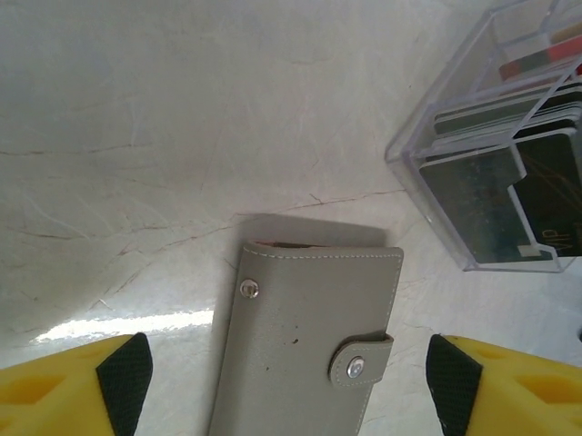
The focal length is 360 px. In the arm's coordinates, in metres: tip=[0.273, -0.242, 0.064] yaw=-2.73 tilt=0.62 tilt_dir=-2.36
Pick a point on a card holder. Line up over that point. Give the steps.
Card holder: pixel (309, 336)
Spot straight below the gripper: (216, 290)
Error right in the picture: about 0.031 m
Error up in the picture: about -0.022 m
Picture right, in the arm's axes = (cos(yaw), sin(yaw)) = (cos(-2.73), sin(-2.73)) = (-0.916, -0.400)
Picture up, in the arm's axes = (-sin(yaw), cos(yaw)) = (0.400, -0.916)
Move = error right * picture right + error up * picture up = 0.031 * (-0.916, -0.400) + (-0.022) * (0.400, -0.916) = (-0.037, 0.008) m
Goal = tip + move = (0.273, -0.242) + (-0.037, 0.008) = (0.236, -0.234) m
Distance to move = sqrt((-0.037)^2 + 0.008^2) = 0.038 m
Lined up already (within 0.02 m)? 0.038 >= 0.02, so no
